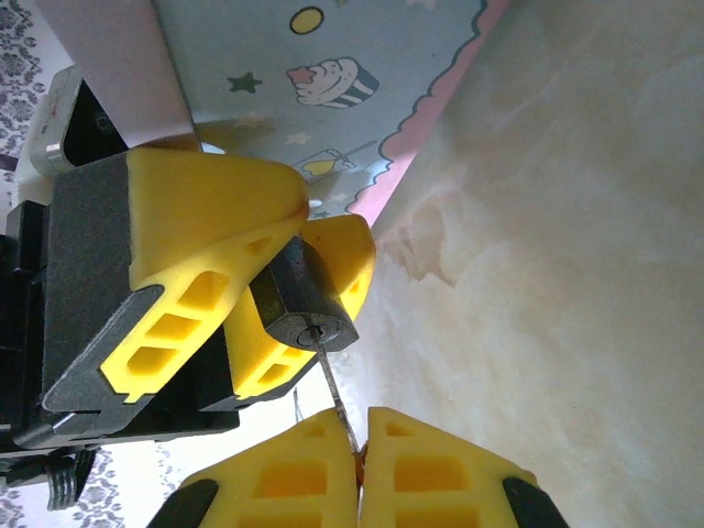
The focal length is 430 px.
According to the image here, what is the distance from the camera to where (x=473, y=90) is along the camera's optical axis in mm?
110

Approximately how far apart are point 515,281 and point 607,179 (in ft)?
0.114

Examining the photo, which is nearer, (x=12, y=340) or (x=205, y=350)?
(x=12, y=340)

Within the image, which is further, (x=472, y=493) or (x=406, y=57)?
(x=406, y=57)

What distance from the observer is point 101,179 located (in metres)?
0.096

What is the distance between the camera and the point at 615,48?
2.73 inches

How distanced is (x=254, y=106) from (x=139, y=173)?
2.8 cm

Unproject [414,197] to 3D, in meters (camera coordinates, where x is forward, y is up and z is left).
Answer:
(0.155, 0.025, -0.022)

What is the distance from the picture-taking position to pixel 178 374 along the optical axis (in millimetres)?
140

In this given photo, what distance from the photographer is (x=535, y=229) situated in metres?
0.094

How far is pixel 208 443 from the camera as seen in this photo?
2.394ft

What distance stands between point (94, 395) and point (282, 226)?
0.183 feet

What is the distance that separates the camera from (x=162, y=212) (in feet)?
0.286

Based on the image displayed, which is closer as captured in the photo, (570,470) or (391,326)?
(570,470)

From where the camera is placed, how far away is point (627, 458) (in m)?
0.077

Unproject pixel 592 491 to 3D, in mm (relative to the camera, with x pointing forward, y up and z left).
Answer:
(86, -45, -48)

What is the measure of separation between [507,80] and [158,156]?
78mm
